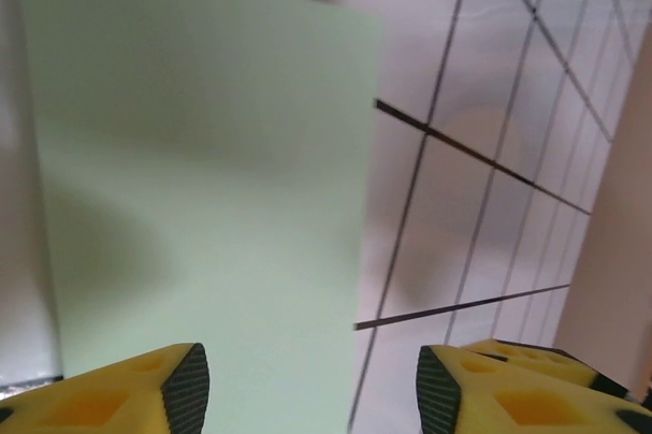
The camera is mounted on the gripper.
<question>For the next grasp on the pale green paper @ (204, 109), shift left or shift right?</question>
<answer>left</answer>
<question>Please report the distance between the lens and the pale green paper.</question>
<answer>roughly 115 millimeters</answer>
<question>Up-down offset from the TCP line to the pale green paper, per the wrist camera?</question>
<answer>up by 45 millimeters</answer>
